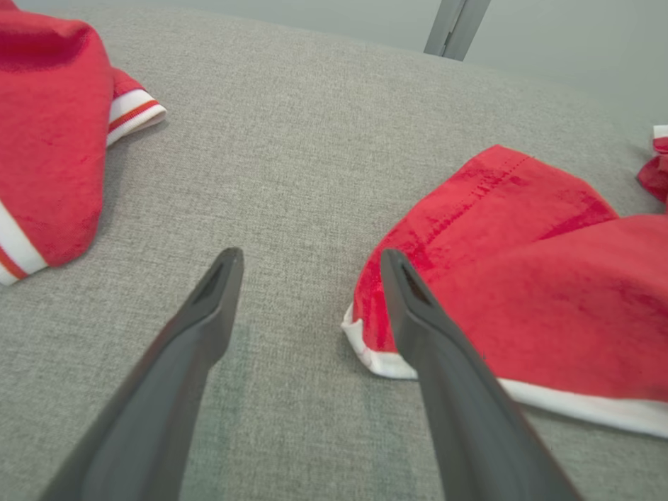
Input: quick check: point (423,255) or point (332,416) closer to cam?
Output: point (332,416)
Input: Quick one: depth of point (662,412)?
Output: 13.4 centimetres
Input: Which of point (368,190) and point (470,117) is at the greater distance from the camera?
Output: point (470,117)
Input: What distance is point (349,433) from the camera at?
Output: 11.7 centimetres
Input: Find the distance between point (370,329) and the camera.
Output: 12.7 centimetres
